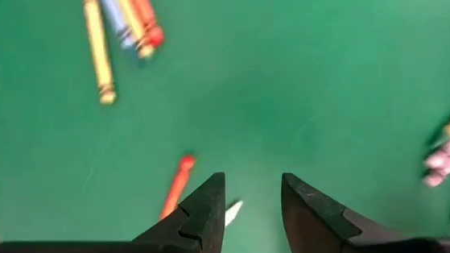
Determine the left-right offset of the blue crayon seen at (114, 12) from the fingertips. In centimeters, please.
left: 8.9 centimeters
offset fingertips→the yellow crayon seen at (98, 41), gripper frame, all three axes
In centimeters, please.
left: 10.1 centimeters, up: 5.8 centimeters, forward: 9.1 centimeters
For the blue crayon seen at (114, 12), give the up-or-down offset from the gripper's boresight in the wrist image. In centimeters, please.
up: 7.6 centimeters
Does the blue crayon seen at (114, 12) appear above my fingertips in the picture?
yes
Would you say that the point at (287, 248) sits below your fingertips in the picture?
yes
